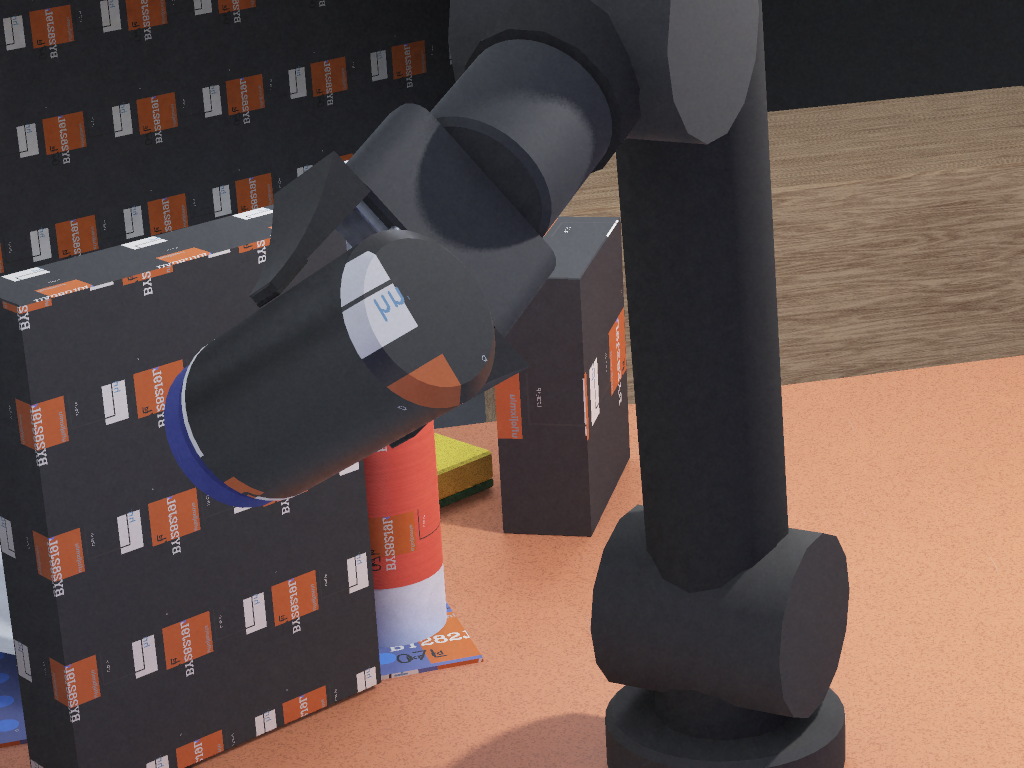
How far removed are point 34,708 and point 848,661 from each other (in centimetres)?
48.5

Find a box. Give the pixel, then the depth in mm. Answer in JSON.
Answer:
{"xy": [567, 388], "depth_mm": 1608}

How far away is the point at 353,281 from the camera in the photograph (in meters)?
0.85

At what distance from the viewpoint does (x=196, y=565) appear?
1.33m

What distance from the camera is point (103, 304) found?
124.8 centimetres

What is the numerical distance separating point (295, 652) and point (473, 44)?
1.500 ft

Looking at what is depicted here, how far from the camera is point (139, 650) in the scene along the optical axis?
51.70 inches

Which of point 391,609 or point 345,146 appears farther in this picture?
point 345,146

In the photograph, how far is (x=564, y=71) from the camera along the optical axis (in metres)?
1.01

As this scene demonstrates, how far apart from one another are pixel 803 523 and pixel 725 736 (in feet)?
1.26

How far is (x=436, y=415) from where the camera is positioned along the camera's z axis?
873 millimetres

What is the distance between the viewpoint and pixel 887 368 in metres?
3.08

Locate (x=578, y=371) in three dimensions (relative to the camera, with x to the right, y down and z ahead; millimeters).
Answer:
(45, -8, 1602)

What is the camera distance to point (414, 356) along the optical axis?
0.85 m

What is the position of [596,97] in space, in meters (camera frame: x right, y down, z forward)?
(0.036, -0.123, 1.020)

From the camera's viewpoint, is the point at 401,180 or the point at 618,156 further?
the point at 618,156

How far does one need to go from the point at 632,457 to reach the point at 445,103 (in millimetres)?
808

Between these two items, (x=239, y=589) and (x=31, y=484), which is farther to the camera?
(x=239, y=589)
